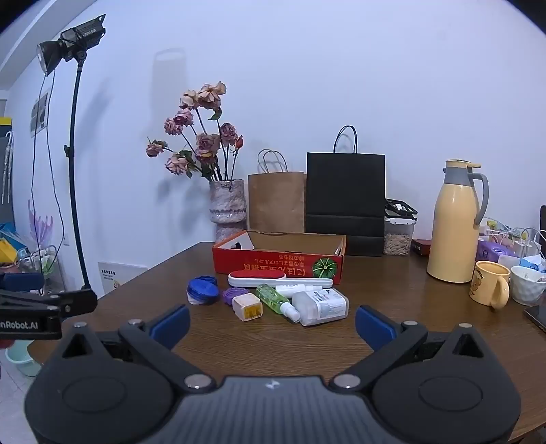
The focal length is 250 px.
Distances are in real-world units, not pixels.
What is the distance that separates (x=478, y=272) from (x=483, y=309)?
0.086 meters

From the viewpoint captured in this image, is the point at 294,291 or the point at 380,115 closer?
the point at 294,291

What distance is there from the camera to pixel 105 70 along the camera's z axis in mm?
930

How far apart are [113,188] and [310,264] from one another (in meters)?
1.099

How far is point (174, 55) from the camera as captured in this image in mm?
851

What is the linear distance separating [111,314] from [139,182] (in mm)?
813

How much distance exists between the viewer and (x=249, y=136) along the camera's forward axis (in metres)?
0.895

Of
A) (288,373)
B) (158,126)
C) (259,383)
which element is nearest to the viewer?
(259,383)

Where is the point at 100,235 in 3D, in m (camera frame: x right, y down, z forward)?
(-0.991, -0.066, 1.197)

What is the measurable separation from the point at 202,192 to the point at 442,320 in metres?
0.934

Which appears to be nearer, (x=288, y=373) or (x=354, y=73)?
(x=288, y=373)

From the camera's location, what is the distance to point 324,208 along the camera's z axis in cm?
79.3

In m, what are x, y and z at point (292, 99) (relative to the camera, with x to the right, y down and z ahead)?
(0.066, -0.543, 0.822)

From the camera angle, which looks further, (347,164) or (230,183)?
(230,183)

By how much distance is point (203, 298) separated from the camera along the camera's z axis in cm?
48.0

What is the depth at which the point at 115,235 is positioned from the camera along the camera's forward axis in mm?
1165

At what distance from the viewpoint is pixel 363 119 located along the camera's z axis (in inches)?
31.02

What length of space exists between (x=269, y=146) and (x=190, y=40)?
669 mm

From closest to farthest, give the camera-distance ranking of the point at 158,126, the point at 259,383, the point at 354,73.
the point at 259,383 → the point at 354,73 → the point at 158,126

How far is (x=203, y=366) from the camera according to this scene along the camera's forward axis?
0.314 metres

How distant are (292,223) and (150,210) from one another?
677 millimetres

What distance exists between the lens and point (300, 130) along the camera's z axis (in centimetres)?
84.8

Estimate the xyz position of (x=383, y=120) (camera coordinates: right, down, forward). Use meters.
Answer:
(0.390, -0.454, 0.771)
